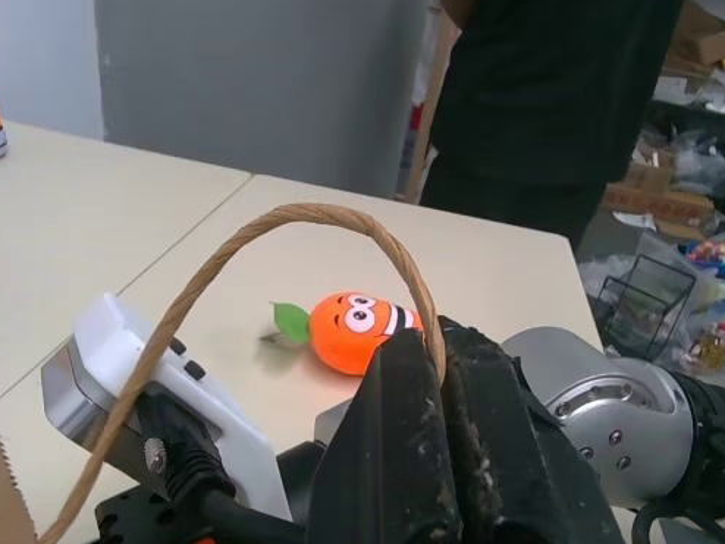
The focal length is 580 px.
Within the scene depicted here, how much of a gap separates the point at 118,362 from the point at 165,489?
3.0cm

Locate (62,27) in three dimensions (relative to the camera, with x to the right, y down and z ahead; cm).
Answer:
(-43.7, -35.8, 88.5)

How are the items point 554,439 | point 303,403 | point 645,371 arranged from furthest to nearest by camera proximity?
point 303,403, point 645,371, point 554,439

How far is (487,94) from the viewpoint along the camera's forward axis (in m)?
0.889

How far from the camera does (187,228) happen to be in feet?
1.832

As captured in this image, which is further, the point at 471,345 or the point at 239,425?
the point at 239,425

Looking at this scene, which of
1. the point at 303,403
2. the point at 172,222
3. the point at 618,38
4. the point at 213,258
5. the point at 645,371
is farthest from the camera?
the point at 618,38

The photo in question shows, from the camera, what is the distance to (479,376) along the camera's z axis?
7.3cm

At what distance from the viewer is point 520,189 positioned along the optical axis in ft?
3.007

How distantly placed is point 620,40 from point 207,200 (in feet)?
2.132

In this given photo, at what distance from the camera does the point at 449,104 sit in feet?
3.010

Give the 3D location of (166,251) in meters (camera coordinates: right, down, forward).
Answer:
(-0.168, -0.017, 0.512)

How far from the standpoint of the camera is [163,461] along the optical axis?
0.117m

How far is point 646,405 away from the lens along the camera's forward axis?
0.680ft

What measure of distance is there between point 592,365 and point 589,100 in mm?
771

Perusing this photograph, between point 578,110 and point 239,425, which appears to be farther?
point 578,110

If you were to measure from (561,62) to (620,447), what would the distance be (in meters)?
0.786

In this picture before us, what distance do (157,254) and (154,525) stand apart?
1.261ft

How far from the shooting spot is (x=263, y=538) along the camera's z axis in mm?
111

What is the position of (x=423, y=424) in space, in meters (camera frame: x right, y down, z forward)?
(0.007, 0.017, 0.064)

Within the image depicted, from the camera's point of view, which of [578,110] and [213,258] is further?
[578,110]

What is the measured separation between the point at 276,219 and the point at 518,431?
7.3 centimetres

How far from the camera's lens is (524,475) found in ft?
0.193
